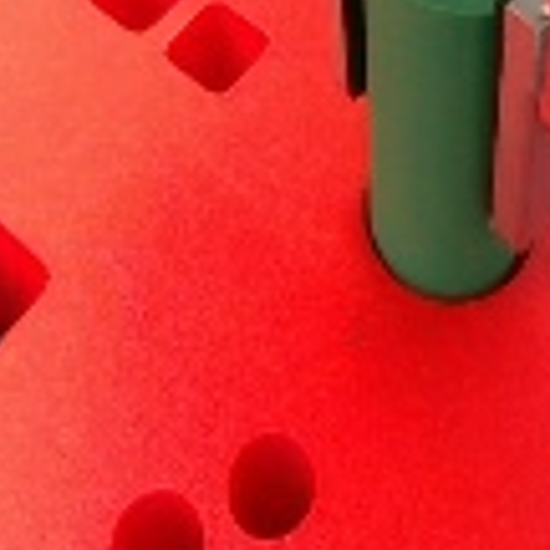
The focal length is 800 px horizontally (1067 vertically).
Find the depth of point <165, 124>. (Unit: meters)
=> 0.178 m
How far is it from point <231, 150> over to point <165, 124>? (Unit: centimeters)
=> 1.6 cm
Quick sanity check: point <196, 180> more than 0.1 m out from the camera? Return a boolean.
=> True
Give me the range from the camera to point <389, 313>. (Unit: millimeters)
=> 152 mm
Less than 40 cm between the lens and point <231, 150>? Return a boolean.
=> True
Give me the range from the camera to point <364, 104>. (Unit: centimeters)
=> 17.6 cm
